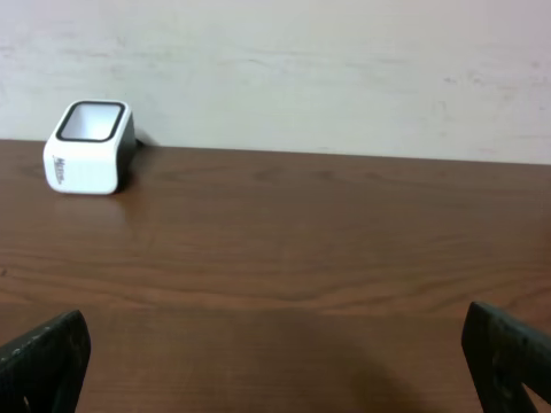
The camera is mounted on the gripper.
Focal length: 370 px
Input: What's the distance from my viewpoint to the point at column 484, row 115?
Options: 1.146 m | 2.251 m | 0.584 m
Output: 0.584 m
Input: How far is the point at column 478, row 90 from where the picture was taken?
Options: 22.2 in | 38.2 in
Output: 22.2 in
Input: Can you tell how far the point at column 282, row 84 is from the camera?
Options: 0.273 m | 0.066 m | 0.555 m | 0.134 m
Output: 0.555 m
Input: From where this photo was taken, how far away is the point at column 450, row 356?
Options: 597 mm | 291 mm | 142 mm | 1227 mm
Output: 291 mm
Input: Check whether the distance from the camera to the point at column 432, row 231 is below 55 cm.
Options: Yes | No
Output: Yes
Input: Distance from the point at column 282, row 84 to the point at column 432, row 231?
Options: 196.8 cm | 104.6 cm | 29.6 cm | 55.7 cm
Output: 29.6 cm
